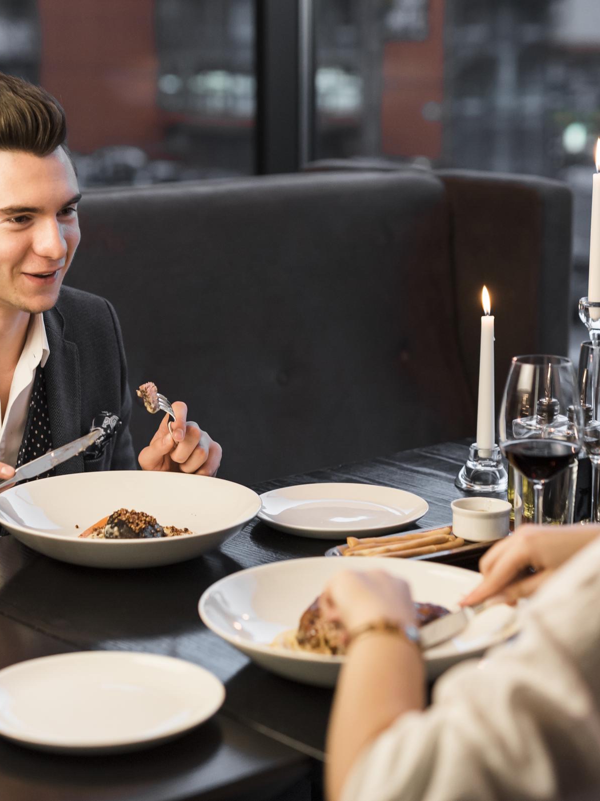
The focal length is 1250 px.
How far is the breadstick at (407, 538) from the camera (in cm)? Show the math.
Edges: (347, 546), (451, 534)
True span ≈ 12.7 cm
Apparent span = √((451 − 347)² + (546 − 534)²) = 105 px
Depth = focal length × true span / apparent span = 1250 × 12.7 / 105 = 151.2 cm
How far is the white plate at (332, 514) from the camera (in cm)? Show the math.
Edges: (259, 511), (427, 511)
True span ≈ 23.1 cm
Apparent span = 427 − 259 = 168 px
Depth = focal length × true span / apparent span = 1250 × 23.1 / 168 = 171.9 cm
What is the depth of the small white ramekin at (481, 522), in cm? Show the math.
Edges: (452, 519), (509, 519)
True span ≈ 6.9 cm
Apparent span = 509 − 452 = 57 px
Depth = focal length × true span / apparent span = 1250 × 6.9 / 57 = 151.3 cm
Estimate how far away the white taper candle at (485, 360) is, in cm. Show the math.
Edges: (486, 287), (485, 456)
True span ≈ 23.4 cm
Apparent span = √((486 − 485)² + (456 − 287)²) = 169 px
Depth = focal length × true span / apparent span = 1250 × 23.4 / 169 = 173.1 cm
